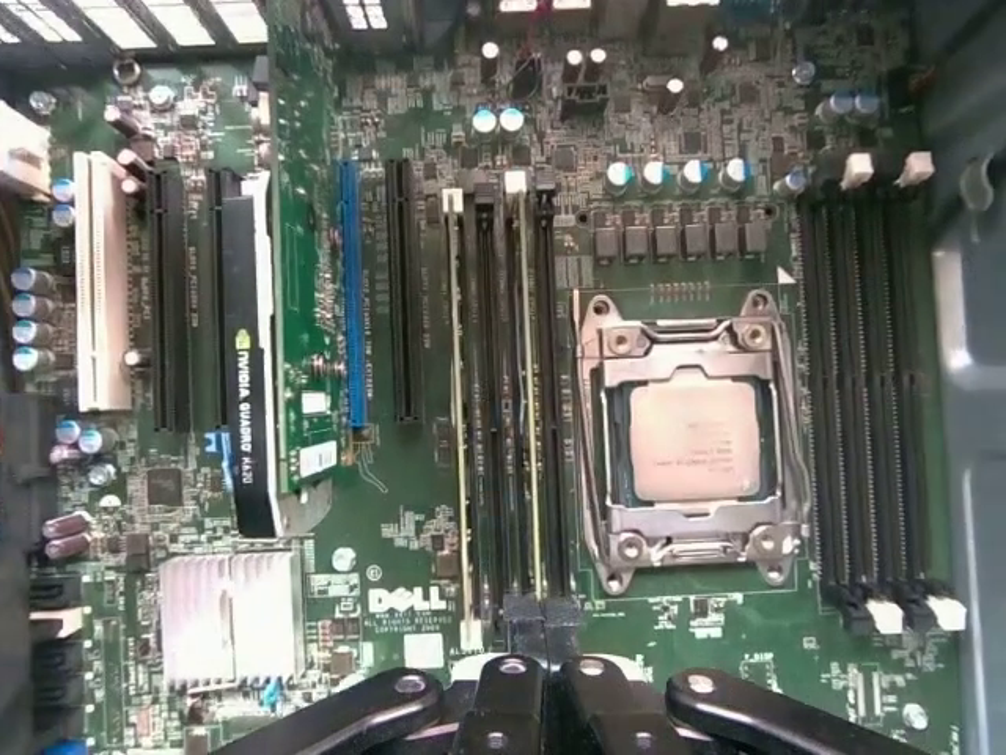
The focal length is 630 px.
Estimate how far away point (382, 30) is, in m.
0.210
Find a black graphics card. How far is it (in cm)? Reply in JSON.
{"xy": [252, 362], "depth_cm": 14.7}
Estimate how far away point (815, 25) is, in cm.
22.2
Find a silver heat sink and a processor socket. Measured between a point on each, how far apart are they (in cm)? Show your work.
Silver heat sink: pixel (228, 617), depth ≈ 20.4 cm
Processor socket: pixel (692, 441), depth ≈ 21.0 cm
Difference across the image ≈ 16.5 cm
Depth difference = 21.0 - 20.4 = 0.6 cm
Total distance = √(difference across the image² + depth difference²) = √(16.5² + 0.6²) = 16.5 cm
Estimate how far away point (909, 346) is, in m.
0.217
